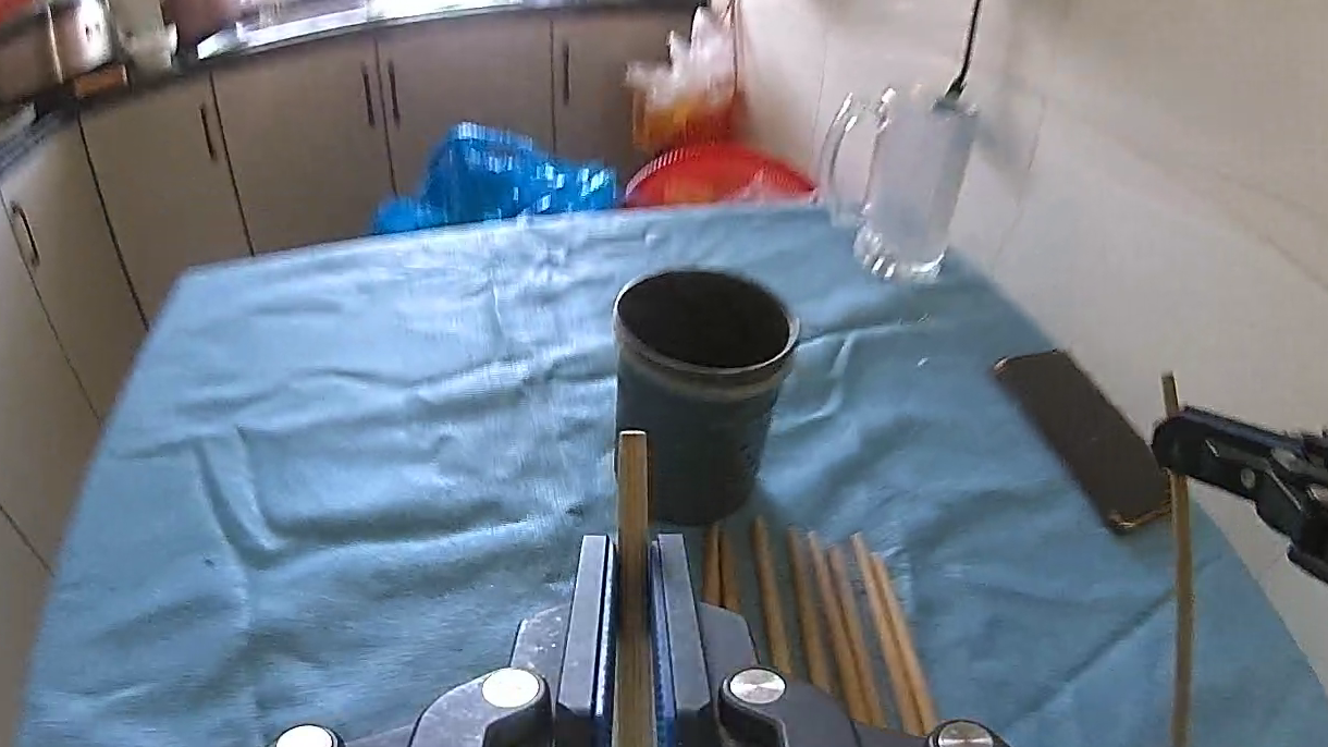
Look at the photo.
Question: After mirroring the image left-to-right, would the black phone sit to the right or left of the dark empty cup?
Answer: left

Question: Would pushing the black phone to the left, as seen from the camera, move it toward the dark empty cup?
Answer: yes

